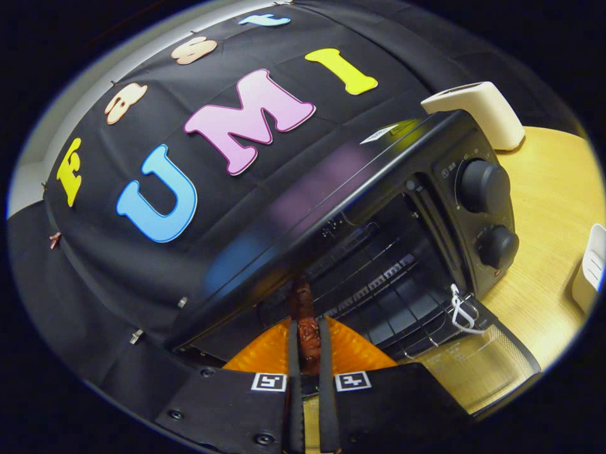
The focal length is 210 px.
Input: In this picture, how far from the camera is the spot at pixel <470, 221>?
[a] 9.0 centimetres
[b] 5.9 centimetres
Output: [a]
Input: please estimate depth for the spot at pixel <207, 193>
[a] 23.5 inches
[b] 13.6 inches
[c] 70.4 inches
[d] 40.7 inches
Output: [a]
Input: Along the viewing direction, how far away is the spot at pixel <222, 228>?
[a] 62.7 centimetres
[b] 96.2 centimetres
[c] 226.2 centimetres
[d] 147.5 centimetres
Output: [a]
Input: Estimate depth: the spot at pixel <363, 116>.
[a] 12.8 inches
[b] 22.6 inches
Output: [b]
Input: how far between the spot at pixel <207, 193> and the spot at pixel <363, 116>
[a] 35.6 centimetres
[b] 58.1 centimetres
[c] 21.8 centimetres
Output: [b]
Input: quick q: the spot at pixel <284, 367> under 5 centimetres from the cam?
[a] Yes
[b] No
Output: [b]
